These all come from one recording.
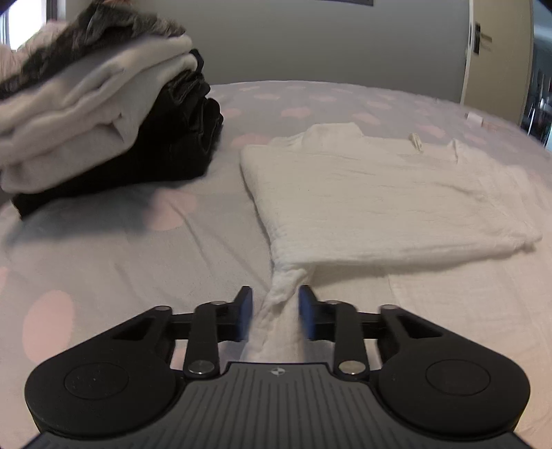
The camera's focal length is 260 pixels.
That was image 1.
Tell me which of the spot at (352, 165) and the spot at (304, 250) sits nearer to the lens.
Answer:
the spot at (304, 250)
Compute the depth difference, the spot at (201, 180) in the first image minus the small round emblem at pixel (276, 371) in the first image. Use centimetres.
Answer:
22.3 centimetres
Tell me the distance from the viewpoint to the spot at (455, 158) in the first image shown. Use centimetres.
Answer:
34.5 centimetres
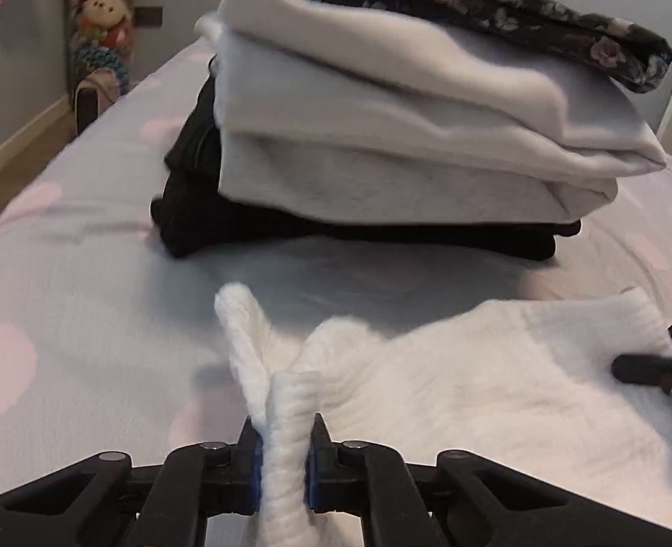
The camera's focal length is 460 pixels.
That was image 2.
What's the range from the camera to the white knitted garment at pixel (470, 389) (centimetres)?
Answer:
17.6 centimetres
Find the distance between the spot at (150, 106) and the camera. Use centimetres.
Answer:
48.3 centimetres
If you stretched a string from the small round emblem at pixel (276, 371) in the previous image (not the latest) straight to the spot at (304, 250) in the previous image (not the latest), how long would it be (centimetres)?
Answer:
10.8 centimetres
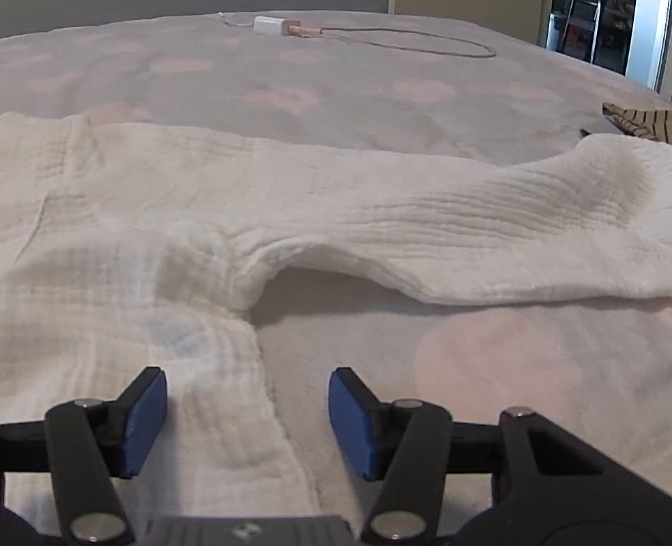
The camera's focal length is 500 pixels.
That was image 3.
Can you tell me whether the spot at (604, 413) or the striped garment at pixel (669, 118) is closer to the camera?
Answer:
the spot at (604, 413)
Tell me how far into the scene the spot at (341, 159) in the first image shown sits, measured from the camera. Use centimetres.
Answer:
27.9 centimetres
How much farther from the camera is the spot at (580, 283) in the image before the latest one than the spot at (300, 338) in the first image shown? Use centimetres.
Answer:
23.7 centimetres
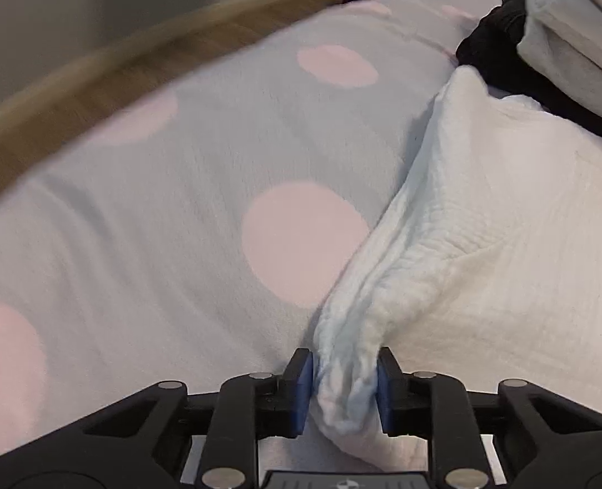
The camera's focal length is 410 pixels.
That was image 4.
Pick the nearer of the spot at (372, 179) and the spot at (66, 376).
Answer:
the spot at (66, 376)
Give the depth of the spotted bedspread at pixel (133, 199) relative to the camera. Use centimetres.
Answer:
20.2 centimetres
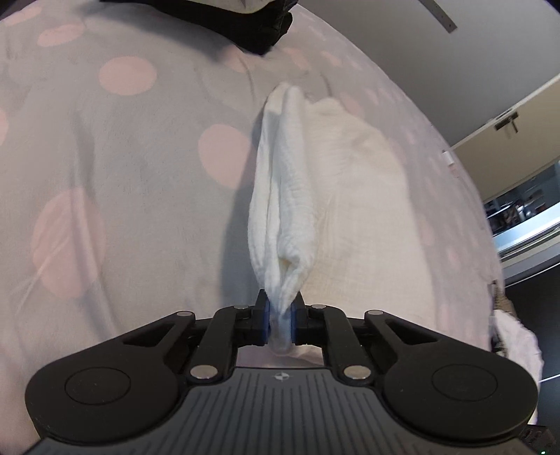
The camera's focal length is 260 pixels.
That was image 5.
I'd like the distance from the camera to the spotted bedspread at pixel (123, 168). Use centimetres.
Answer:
17.4 centimetres
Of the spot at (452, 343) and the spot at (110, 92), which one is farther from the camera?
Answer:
the spot at (110, 92)
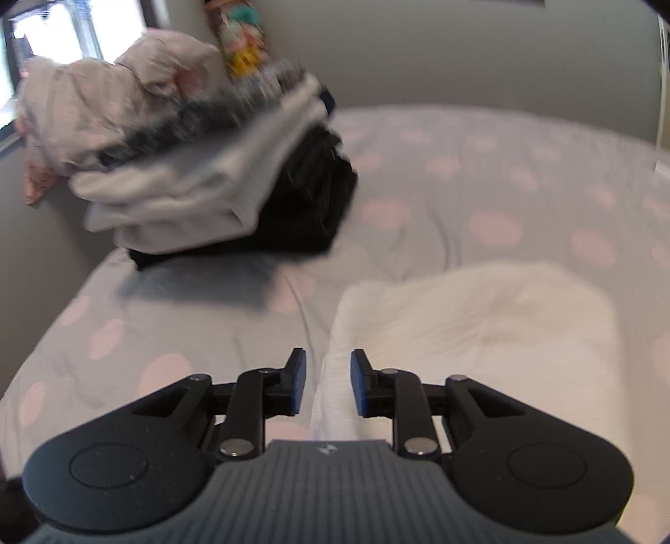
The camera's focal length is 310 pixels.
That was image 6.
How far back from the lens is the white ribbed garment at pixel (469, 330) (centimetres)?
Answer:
23.4 centimetres
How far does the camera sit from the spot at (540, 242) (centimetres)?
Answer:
31.4 centimetres
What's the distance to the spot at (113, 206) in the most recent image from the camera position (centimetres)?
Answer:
29.7 centimetres
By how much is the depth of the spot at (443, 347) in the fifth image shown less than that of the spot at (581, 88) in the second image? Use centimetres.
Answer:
17.0 centimetres
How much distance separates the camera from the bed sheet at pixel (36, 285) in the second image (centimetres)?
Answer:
24.4 centimetres
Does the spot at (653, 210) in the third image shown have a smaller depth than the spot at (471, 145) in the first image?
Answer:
yes
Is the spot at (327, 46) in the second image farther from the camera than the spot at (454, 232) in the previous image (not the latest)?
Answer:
no
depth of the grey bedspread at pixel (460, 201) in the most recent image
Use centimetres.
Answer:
39.9 centimetres
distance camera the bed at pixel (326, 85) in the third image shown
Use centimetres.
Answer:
47.9 centimetres
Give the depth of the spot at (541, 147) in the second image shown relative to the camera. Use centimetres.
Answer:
22.5 centimetres
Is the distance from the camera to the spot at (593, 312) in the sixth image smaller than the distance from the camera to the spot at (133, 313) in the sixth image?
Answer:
yes
